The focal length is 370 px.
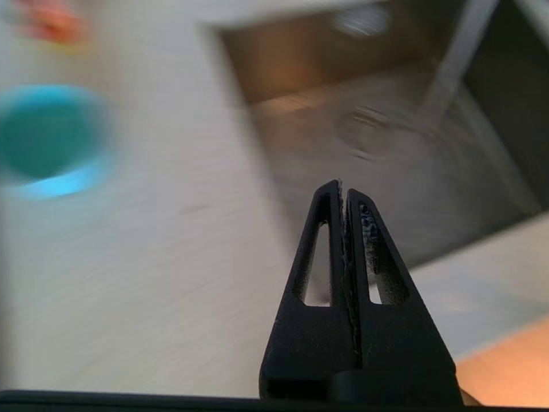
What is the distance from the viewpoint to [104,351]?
360 mm

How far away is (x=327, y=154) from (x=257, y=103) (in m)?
0.164

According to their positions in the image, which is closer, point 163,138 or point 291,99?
point 163,138

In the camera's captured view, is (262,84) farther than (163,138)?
Yes

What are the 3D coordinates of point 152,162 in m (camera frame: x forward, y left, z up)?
(0.435, 0.137, 0.049)

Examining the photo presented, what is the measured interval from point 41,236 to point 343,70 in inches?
22.42

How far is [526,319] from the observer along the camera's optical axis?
1.245 feet

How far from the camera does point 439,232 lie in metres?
0.665

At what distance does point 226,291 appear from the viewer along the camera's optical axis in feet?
1.261

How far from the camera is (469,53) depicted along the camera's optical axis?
72.5cm

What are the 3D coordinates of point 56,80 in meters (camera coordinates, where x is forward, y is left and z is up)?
(0.472, 0.263, 0.152)

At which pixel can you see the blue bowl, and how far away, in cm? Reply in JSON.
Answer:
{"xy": [31, 138], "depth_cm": 42.1}

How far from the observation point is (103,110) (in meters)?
0.458

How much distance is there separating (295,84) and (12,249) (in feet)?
1.682

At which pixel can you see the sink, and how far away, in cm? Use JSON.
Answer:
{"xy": [538, 114], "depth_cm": 60.9}

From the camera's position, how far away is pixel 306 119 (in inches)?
29.28

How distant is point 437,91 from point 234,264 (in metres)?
0.631

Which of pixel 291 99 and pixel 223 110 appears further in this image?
pixel 291 99

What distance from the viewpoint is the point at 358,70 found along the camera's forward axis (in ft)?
2.396
